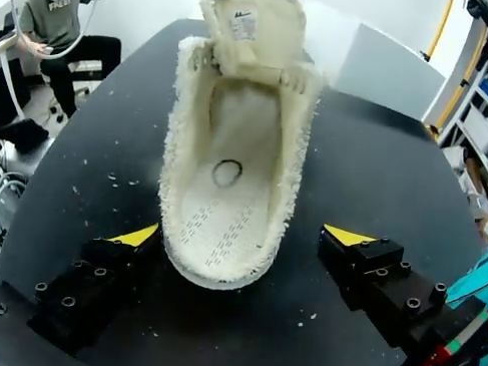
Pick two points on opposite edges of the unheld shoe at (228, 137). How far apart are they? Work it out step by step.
Real span: about 7.9 cm
Endpoints: (167, 129), (306, 149)
Apparent span = sqrt((306 - 167)^2 + (149 - 129)^2) = 140 px
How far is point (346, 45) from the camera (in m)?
0.31
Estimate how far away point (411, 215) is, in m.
0.19
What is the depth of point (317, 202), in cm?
18.0
